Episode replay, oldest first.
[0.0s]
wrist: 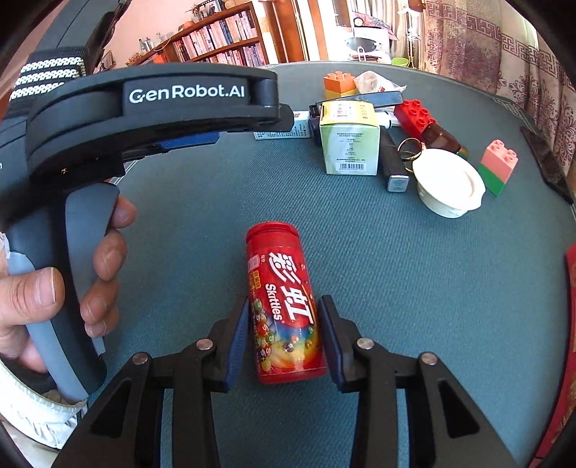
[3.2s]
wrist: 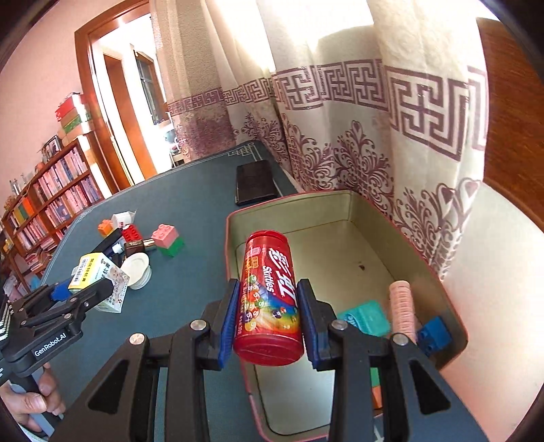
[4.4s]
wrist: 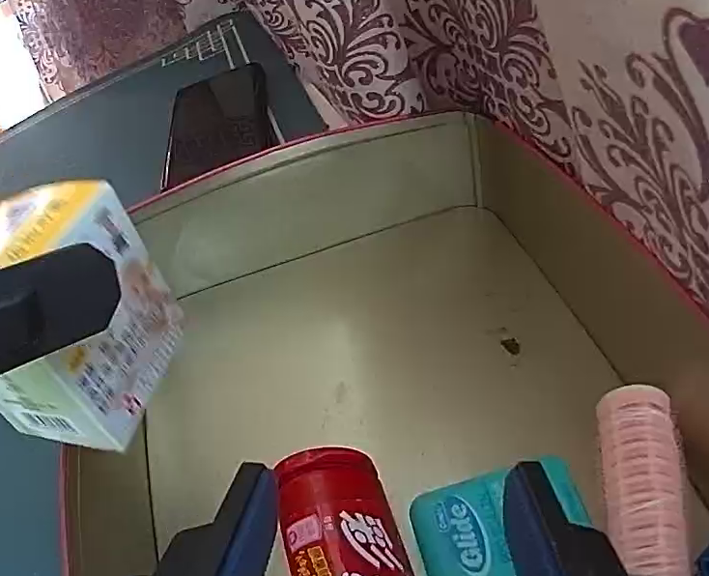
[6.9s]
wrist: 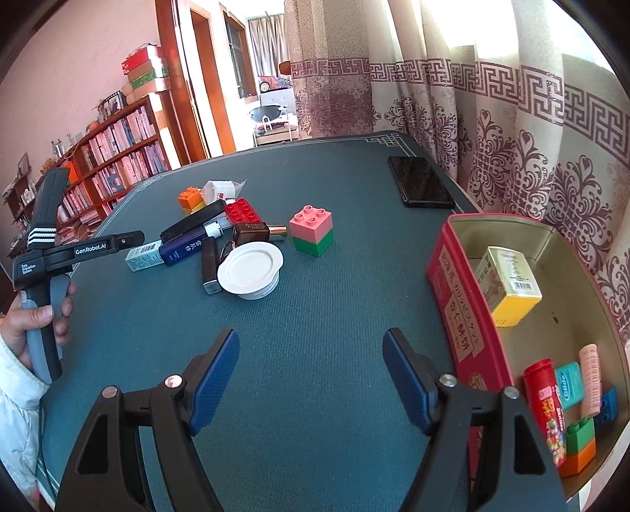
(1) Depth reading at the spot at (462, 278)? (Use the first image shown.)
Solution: ~0.112 m.
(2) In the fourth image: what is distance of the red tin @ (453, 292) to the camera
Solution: ~0.159 m.
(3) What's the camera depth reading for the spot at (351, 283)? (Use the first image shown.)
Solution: ~0.131 m.
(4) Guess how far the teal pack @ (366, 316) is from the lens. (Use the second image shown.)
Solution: ~0.173 m.
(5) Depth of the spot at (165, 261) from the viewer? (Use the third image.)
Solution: ~0.261 m.
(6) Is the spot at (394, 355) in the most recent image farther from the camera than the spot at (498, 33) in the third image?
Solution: No.
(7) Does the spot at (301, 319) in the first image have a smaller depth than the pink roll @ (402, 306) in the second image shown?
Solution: Yes.
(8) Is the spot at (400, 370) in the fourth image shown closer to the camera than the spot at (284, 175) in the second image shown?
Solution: Yes.
